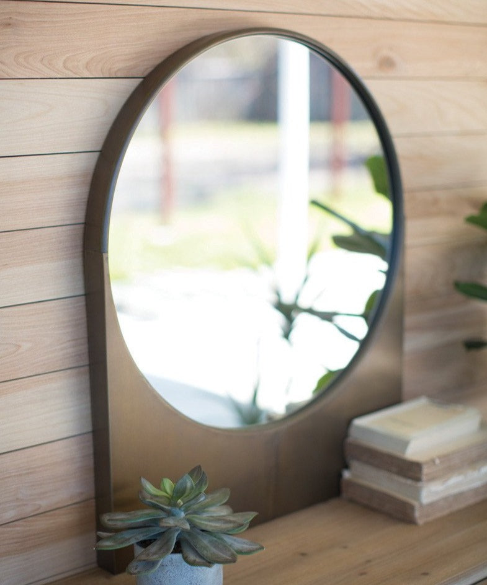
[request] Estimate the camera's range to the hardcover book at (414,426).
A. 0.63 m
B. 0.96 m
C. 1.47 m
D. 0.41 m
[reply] C. 1.47 m
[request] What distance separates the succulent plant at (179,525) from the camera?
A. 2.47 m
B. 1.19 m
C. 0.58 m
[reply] B. 1.19 m
